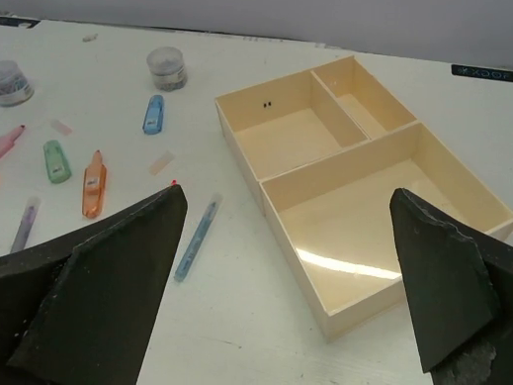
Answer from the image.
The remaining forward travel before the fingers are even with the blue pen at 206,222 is 0.153 m.
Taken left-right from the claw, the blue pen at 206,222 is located 0.115 m left.
